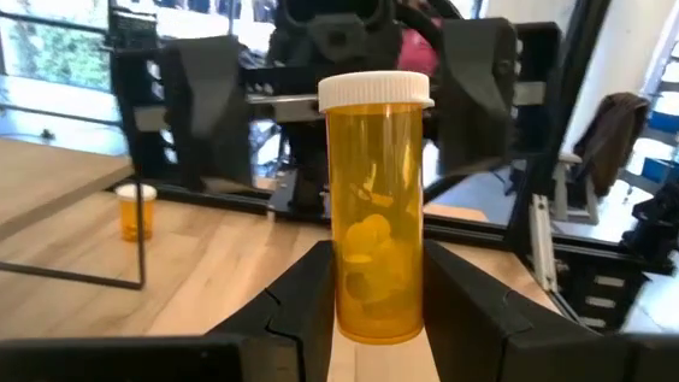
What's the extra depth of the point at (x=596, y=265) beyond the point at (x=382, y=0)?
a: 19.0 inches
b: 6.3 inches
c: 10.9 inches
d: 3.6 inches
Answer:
a: 19.0 inches
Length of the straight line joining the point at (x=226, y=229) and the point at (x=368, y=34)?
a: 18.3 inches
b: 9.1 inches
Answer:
a: 18.3 inches
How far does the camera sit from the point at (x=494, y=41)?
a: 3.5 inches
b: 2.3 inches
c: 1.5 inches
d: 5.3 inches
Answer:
d: 5.3 inches
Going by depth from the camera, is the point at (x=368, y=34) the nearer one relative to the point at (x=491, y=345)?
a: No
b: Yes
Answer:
a: No
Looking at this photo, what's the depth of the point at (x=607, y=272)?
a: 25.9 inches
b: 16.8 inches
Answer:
a: 25.9 inches
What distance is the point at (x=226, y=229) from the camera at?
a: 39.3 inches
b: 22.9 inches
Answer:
b: 22.9 inches
